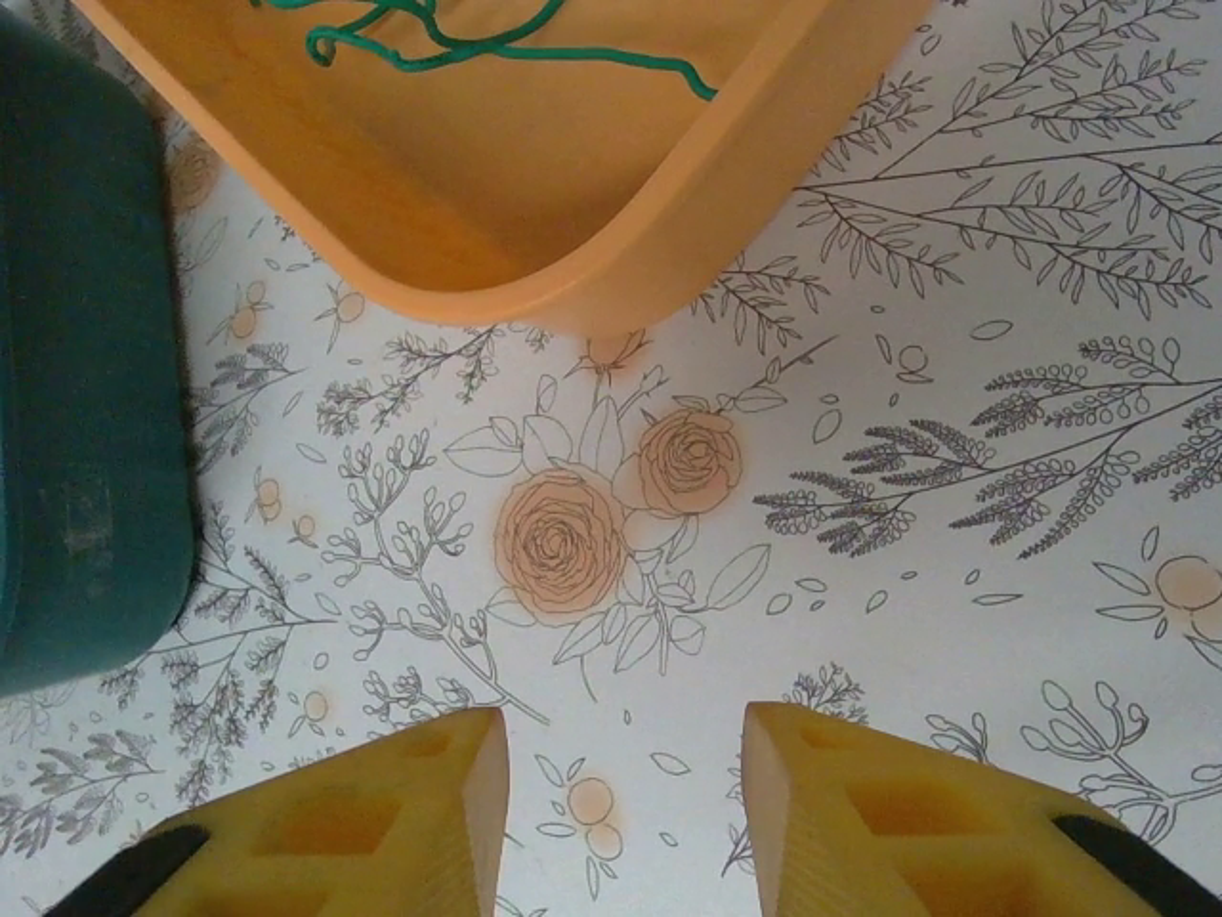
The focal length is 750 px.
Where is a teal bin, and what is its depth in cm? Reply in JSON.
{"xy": [96, 476], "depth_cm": 23.0}
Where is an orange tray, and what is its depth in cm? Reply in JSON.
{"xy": [575, 199], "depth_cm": 19.9}
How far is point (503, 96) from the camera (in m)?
0.21
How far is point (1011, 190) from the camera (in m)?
0.16
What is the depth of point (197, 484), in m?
0.26
